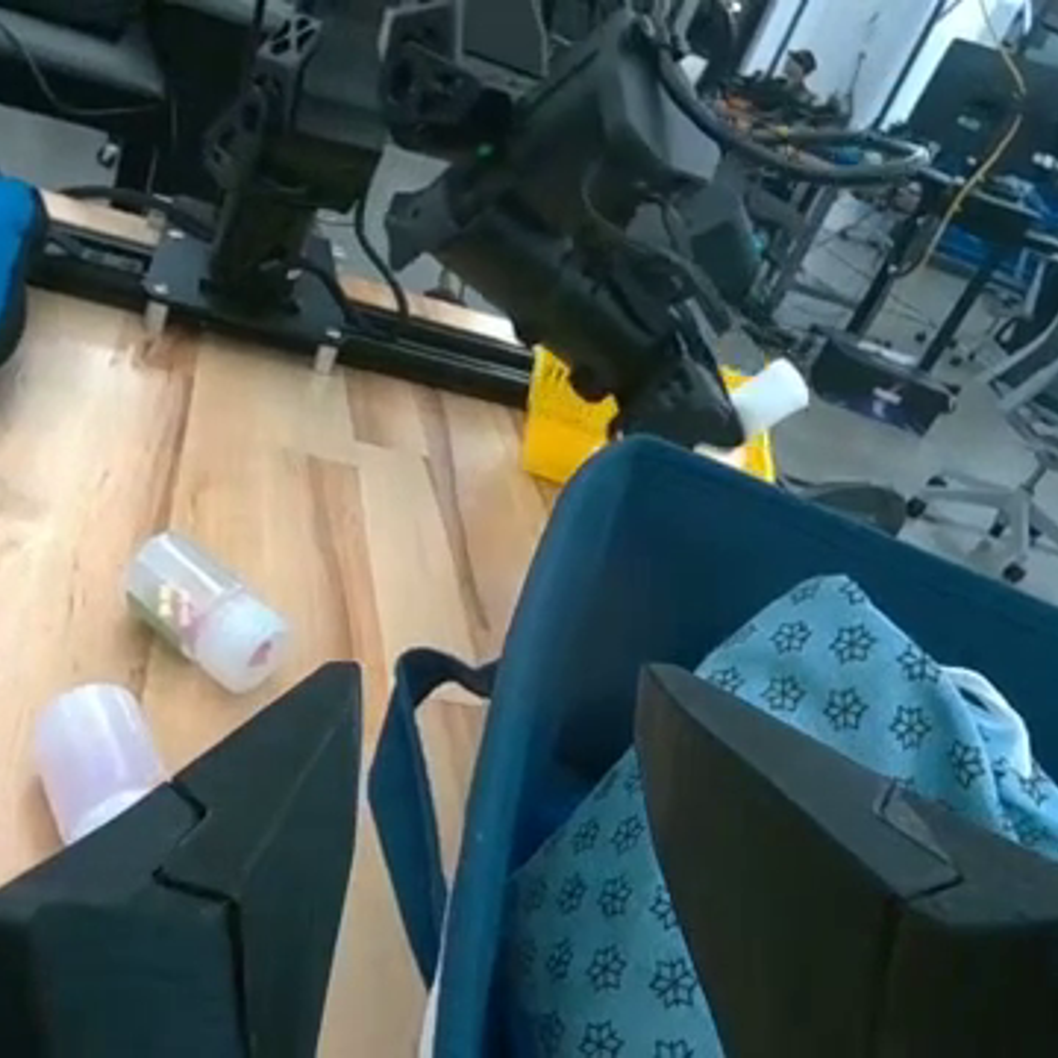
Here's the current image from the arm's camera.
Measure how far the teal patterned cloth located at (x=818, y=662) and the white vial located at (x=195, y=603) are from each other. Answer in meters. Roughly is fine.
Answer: I get 0.21 m.
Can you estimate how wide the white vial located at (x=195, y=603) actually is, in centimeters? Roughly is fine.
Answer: Maybe 3 cm.
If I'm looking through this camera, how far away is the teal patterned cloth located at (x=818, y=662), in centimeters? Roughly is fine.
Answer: About 22 cm.
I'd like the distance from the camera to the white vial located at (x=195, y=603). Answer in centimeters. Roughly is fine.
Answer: It's roughly 34 cm from the lens.
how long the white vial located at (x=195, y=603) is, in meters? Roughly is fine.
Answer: About 0.07 m.
